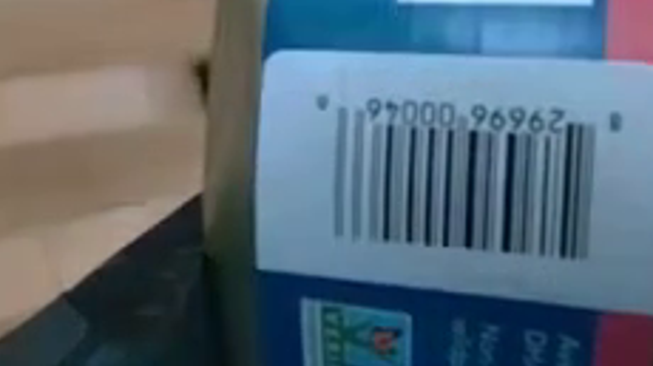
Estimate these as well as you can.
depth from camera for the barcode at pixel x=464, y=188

Approx. 3 in.

